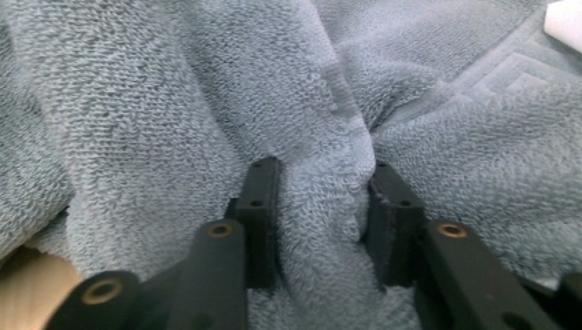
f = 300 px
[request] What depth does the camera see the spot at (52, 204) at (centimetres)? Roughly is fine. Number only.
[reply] 12
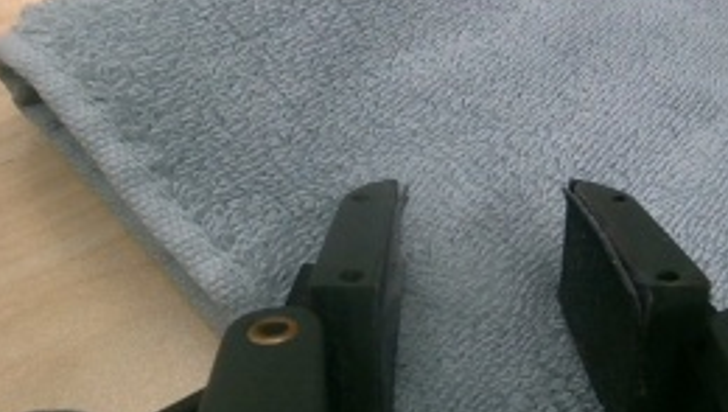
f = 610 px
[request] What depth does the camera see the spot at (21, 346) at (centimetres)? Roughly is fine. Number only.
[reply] 11
